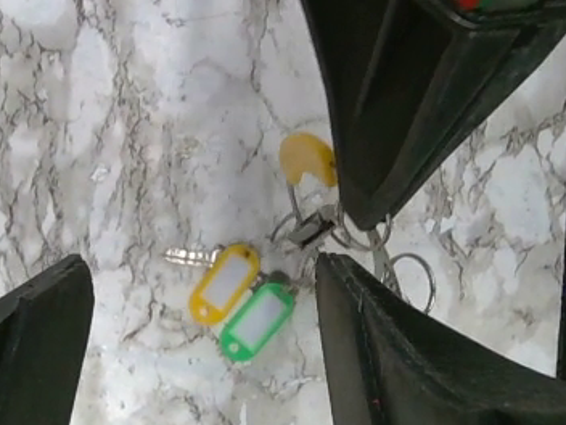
| the yellow-tagged key at (233, 272) major axis length | 5 centimeters. |
| the green tag depth | 35 centimeters. |
| the yellow-tagged key at (233, 272) z-depth | 35 centimeters. |
| required jaw opening for the green tag | 2 centimeters. |
| the yellow-tagged key at (233, 272) width (real) | 2 centimeters. |
| the green tag length estimate | 5 centimeters. |
| the yellow-tagged key at (233, 272) / the green tag at (266, 309) distance | 3 centimeters. |
